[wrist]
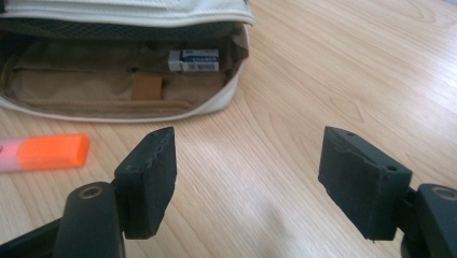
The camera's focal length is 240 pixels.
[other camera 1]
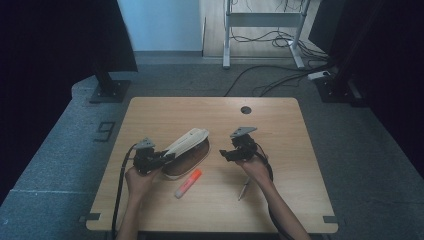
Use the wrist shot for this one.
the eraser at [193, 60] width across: 0.019m
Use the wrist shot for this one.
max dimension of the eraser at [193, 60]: 0.042m
